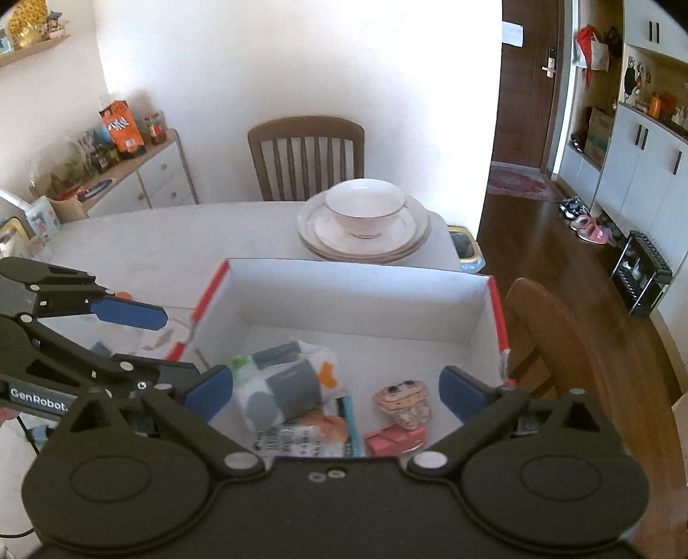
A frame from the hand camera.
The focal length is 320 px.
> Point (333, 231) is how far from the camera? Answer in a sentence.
Point (333, 231) is at a depth of 45.2 cm.
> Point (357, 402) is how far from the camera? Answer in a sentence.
Point (357, 402) is at a depth of 30.3 cm.
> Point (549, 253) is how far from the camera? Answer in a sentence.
Point (549, 253) is at a depth of 155.4 cm.
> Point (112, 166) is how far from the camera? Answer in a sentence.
Point (112, 166) is at a depth of 94.8 cm.
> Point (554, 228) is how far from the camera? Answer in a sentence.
Point (554, 228) is at a depth of 172.3 cm.
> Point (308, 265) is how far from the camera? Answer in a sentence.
Point (308, 265) is at a depth of 30.2 cm.
